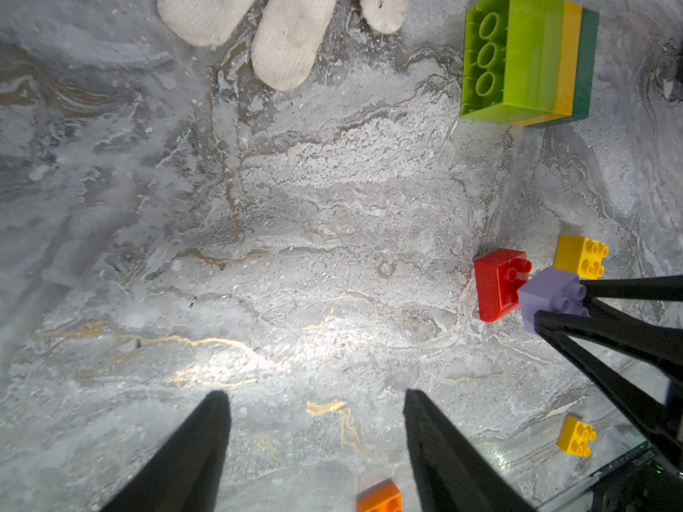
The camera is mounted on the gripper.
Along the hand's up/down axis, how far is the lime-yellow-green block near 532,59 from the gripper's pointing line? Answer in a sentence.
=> To line the gripper up with the lime-yellow-green block near 532,59 in its own frame, it must move 4.1 inches up.
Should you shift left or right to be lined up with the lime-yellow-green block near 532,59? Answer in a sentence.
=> From the hand's current position, the lime-yellow-green block near 532,59 is to the right.
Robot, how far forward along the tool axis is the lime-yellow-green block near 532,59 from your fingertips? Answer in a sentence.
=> Along the gripper's pointing direction, the lime-yellow-green block near 532,59 lies ahead of the fingertips by 5.7 inches.
